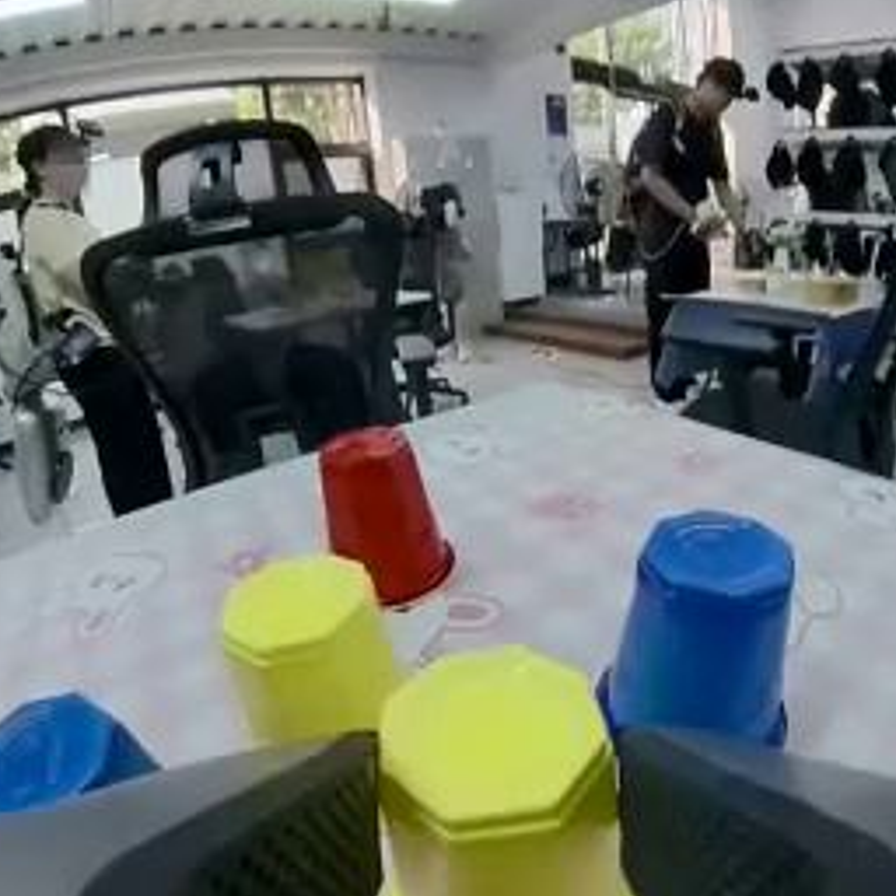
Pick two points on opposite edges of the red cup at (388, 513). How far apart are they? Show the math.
Real span ≈ 5.4 cm
Opposite edges: (328, 536), (429, 498)
Apparent span = √((429 - 328)² + (536 - 498)²) = 108 px
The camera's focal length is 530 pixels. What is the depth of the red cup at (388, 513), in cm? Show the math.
Distance from the camera = focal length × real span / apparent span = 530 × 5.4 / 108 = 26.5 cm
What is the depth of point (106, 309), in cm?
70.6
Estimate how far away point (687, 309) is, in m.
1.993
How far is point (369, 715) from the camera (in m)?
0.150
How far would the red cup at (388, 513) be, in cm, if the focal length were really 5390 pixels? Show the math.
Distance from the camera = focal length × real span / apparent span = 5390 × 5.4 / 108 = 269.5 cm
